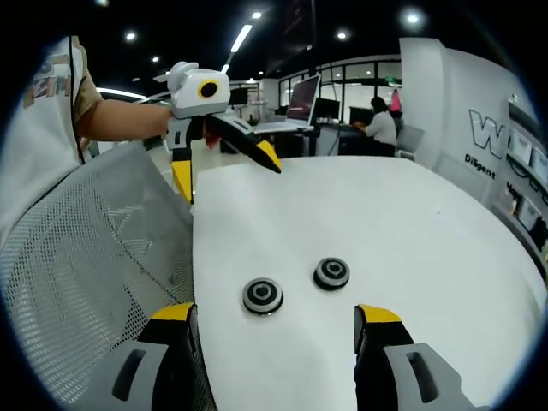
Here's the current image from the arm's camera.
1. When you look at this photo, can you tell me which of the two, point (245, 346) or point (159, 86), is positioned farther away from the camera that took it?
point (159, 86)
2. When you look at this photo, can you tell me which of the two, point (190, 101) or point (301, 68), is positioned farther away from the camera that took it?
point (301, 68)
3. When you look at this photo, can you tell me which of the two, point (195, 230) or point (378, 210), is positioned farther away from the camera that took it?
point (378, 210)
4. Based on this photo, what's the distance between point (190, 101) and point (324, 104)?
approx. 273.8 cm
5. Where along the depth axis is point (324, 104), counting from the camera?
approx. 227.4 cm
6. How far apart, point to point, are point (245, 346) and point (159, 86)?
approx. 580.6 cm
7. What distance separates point (195, 230) from point (378, 210)?
approx. 37.8 cm
